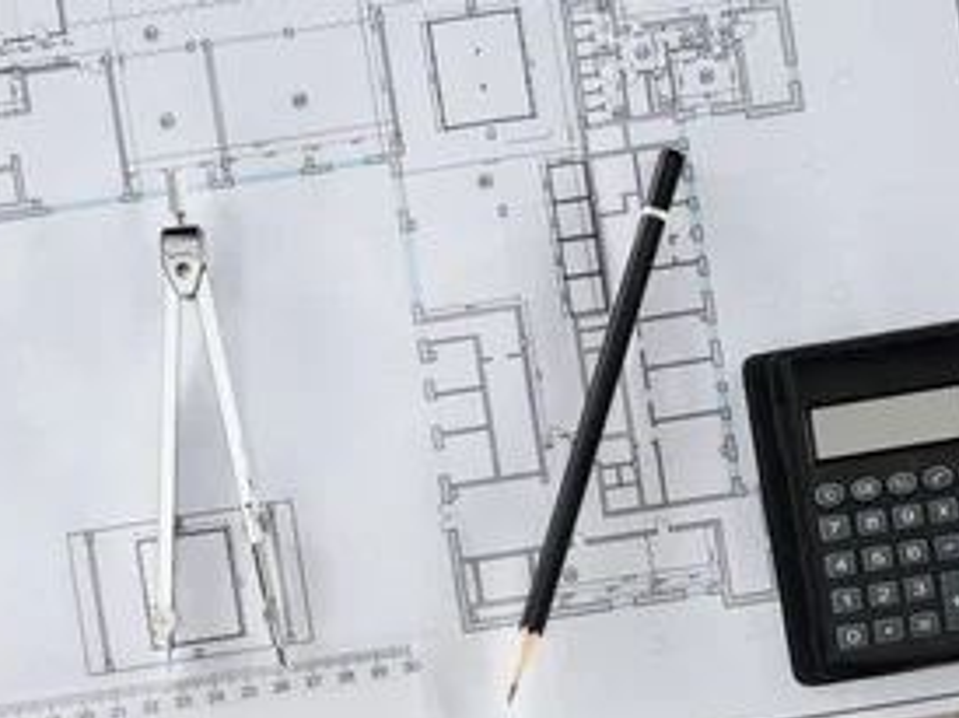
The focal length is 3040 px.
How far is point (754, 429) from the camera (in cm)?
95.9
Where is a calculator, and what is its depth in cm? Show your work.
Pixel: (887, 506)
Edges: (859, 341), (915, 670)
Span in the image = sqrt((915 - 859)^2 + (670 - 341)^2) = 334 px
Real span: about 10.4 cm
Depth = focal length * real span / span in the image = 3040 * 10.4 / 334 = 94.7 cm
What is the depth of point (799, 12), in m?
0.965
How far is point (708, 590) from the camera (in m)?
0.966
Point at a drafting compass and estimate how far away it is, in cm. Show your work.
Pixel: (222, 383)
Edges: (173, 173), (278, 663)
Span in the image = sqrt((278 - 173)^2 + (663 - 173)^2) = 501 px
Real span: about 15.7 cm
Depth = focal length * real span / span in the image = 3040 * 15.7 / 501 = 95.3 cm
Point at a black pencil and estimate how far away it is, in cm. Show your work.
Pixel: (596, 415)
Edges: (512, 695), (673, 148)
Span in the image = sqrt((673 - 512)^2 + (695 - 148)^2) = 570 px
Real span: about 17.9 cm
Depth = focal length * real span / span in the image = 3040 * 17.9 / 570 = 95.5 cm
